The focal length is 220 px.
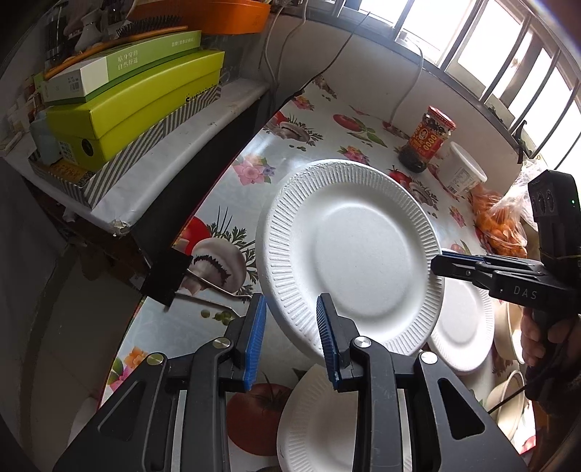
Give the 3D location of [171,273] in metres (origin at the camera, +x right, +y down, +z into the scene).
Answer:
(-0.102, 0.026, 0.174)

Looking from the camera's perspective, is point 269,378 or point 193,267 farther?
point 193,267

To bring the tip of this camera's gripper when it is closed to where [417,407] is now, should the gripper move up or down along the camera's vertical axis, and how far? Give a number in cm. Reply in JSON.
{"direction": "down", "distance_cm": 2.1}

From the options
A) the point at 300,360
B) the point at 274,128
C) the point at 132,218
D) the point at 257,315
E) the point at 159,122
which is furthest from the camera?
the point at 274,128

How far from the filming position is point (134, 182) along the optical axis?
0.214m

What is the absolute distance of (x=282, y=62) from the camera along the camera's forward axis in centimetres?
40.6

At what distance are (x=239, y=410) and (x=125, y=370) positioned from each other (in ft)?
0.303

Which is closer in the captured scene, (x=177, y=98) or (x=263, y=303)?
(x=263, y=303)

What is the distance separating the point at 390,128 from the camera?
1.553ft

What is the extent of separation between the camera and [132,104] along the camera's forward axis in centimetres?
16.9

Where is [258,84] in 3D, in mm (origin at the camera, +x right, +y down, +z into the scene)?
(-75, -387, 438)

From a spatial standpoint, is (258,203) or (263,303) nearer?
(263,303)

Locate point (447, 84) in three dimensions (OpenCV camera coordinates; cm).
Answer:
(38.3, -38.6, 32.6)

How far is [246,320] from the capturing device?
9.7 centimetres

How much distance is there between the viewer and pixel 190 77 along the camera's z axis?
0.238 metres

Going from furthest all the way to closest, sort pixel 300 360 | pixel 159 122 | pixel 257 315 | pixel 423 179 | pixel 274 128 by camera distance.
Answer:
pixel 423 179
pixel 274 128
pixel 159 122
pixel 300 360
pixel 257 315

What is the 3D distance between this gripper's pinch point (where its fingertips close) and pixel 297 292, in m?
0.010

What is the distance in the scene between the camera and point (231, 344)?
7.8 centimetres

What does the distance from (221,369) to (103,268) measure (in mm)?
939

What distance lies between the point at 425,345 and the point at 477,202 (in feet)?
1.360

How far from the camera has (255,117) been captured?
49.6cm

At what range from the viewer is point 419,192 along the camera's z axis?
346 millimetres

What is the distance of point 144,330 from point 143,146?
22.7 cm

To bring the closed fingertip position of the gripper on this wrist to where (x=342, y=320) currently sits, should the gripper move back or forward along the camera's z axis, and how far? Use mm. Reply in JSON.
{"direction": "back", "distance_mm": 36}

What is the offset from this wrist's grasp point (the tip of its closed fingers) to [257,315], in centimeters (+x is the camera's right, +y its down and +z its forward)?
(-1.5, -0.1, -2.9)

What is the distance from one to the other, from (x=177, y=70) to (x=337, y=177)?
26.2 cm

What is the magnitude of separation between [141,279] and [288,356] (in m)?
0.740
